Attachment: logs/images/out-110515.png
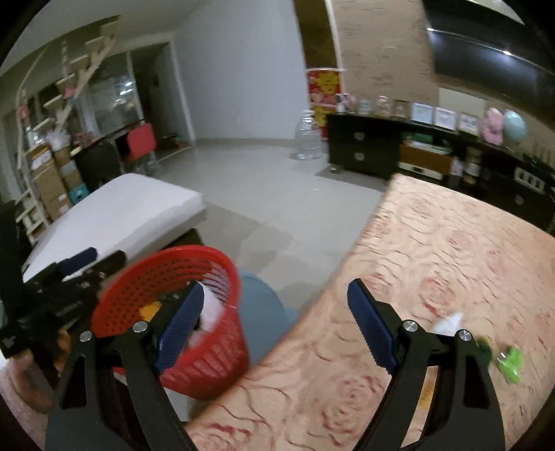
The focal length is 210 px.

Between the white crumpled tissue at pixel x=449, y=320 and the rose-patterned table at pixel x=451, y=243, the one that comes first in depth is the white crumpled tissue.
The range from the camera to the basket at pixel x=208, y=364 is 0.18 metres.
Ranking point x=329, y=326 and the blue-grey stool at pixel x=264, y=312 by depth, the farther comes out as the blue-grey stool at pixel x=264, y=312.
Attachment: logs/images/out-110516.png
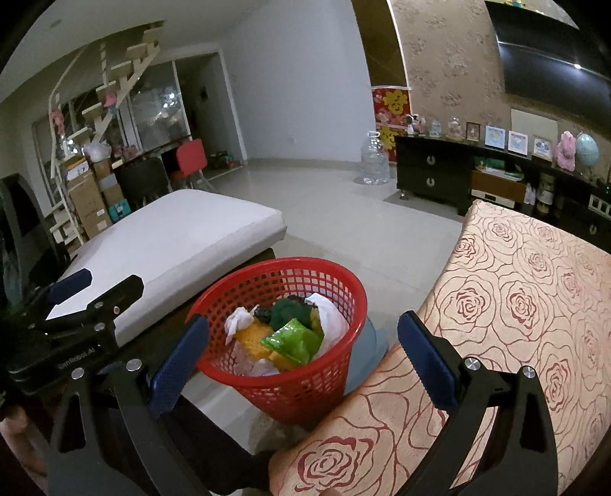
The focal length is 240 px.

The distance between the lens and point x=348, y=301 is 0.28 metres.
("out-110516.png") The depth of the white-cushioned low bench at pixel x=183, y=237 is 0.55 metres.
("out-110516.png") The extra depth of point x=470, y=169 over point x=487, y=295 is 0.77 metres.
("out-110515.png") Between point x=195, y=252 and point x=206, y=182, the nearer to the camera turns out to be point x=195, y=252.
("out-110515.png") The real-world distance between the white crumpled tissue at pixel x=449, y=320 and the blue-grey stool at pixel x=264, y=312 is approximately 0.31 metres.
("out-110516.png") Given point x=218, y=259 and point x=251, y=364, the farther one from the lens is point x=218, y=259.
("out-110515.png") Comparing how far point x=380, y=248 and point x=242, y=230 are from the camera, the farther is point x=242, y=230.
